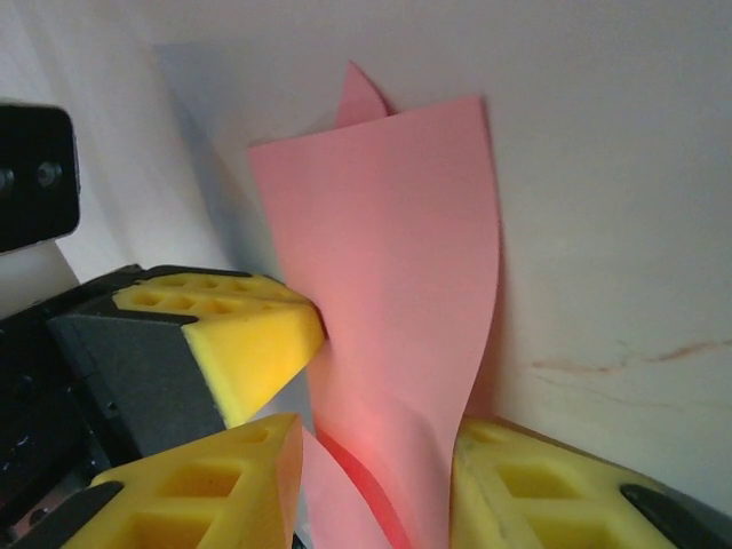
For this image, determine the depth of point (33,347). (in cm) 13.0 cm
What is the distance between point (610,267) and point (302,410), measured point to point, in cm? 16.4 cm
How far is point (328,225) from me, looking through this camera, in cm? 11.6 cm
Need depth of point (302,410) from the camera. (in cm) 19.9 cm
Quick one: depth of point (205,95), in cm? 15.8 cm
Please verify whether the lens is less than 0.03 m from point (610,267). No
